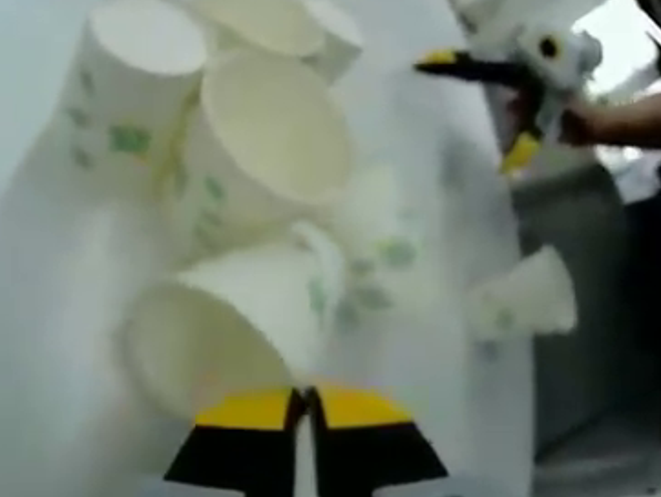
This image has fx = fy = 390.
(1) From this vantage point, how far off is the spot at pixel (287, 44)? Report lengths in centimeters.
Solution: 16.1
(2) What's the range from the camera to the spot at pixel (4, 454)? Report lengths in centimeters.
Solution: 10.0
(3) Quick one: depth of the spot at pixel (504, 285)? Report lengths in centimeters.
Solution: 30.1
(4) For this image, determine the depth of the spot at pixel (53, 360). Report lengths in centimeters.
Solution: 12.9
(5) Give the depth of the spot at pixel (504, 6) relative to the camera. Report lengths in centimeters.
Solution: 360.6
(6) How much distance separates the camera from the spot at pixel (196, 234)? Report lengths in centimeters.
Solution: 16.9
